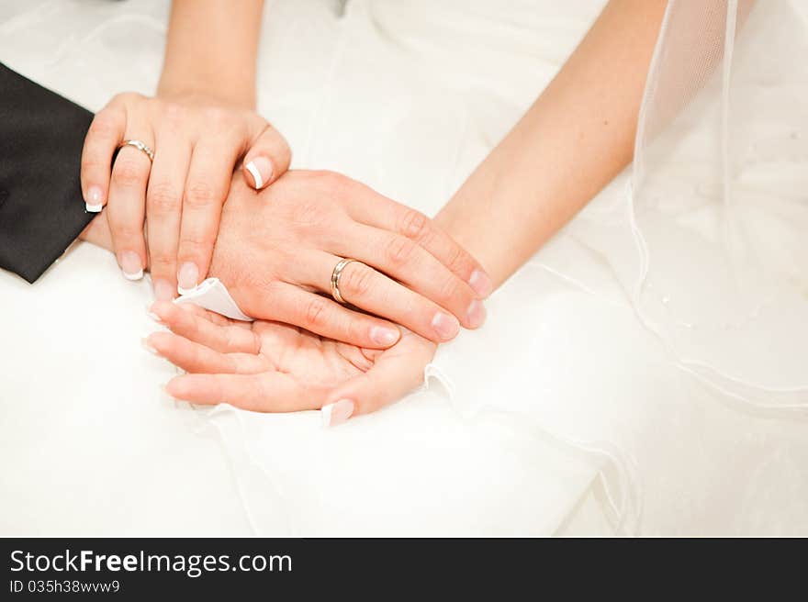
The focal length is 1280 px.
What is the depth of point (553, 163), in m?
0.67
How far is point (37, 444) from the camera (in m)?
0.58
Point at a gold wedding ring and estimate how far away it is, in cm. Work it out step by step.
Location: (337, 279)
Opposite edges: (334, 300), (342, 259)
Span in the image = sqrt((342 - 334)**2 + (300 - 259)**2) = 42 px
Real span ~ 2.1 cm
Depth = focal length * real span / span in the image = 1280 * 2.1 / 42 = 64.0 cm
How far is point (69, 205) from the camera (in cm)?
64.9
